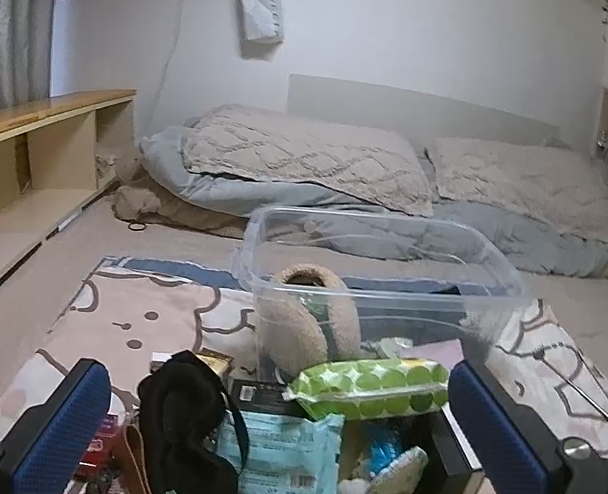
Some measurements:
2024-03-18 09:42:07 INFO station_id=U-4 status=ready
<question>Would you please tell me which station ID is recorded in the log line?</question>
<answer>The station ID recorded is U-4.</answer>
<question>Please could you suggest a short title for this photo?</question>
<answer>Assorted items in a bedroom</answer>
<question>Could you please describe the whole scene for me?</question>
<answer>The photo shows a bedroom with a pile of assorted small items and packets in front of a clear storage tub, on a cloth with cartoon line drawings. Pillows and rumpled bedding lie behind it against a pale wall, with a wooden shelf unit on the left. Two dark gripper fingers with blue pads show at the lower edges.</answer>
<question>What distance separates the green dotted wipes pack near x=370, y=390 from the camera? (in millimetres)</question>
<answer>386</answer>
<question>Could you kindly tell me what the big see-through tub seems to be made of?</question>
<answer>It seems to be made of clear plastic.</answer>
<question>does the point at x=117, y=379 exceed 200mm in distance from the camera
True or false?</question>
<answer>true</answer>
